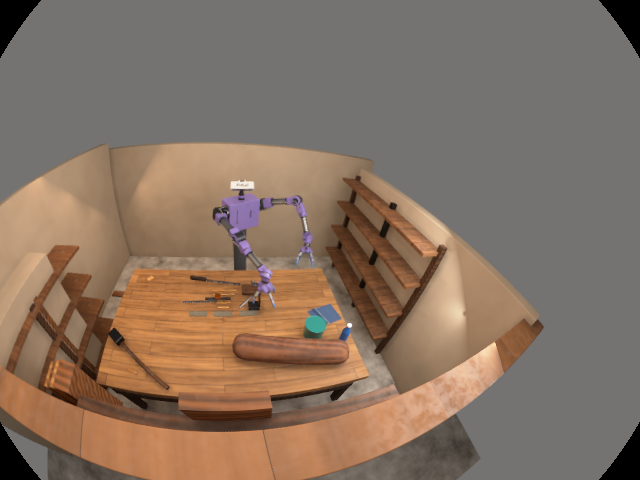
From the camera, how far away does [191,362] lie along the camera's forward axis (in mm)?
1226

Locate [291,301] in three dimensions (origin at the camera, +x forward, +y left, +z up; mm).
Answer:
(1966, 261, -563)

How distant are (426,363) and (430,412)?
4.950ft

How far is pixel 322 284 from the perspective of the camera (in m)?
2.243

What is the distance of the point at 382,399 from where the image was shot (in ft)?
2.681

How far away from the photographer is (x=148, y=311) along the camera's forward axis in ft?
4.712

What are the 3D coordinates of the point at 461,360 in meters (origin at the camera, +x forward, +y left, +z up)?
(1.336, -1.130, -0.962)

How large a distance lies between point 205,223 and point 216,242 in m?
0.369

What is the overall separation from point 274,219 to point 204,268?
133.2 cm

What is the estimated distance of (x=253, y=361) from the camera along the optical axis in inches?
54.44

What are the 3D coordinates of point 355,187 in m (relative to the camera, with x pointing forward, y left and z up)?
(2.655, -0.437, 0.646)

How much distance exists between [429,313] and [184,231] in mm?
3340

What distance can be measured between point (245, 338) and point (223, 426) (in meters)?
0.775

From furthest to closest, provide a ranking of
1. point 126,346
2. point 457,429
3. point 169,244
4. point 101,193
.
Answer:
1. point 169,244
2. point 101,193
3. point 457,429
4. point 126,346

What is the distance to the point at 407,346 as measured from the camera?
1.980m

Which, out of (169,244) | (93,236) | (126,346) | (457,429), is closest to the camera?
(126,346)

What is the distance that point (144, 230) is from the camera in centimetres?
267.4

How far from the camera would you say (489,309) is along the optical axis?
1184 millimetres

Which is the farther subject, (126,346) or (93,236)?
(93,236)

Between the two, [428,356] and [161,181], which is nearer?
[428,356]

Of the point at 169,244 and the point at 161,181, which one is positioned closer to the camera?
the point at 161,181

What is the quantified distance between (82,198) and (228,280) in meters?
2.102

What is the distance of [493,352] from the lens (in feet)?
2.285
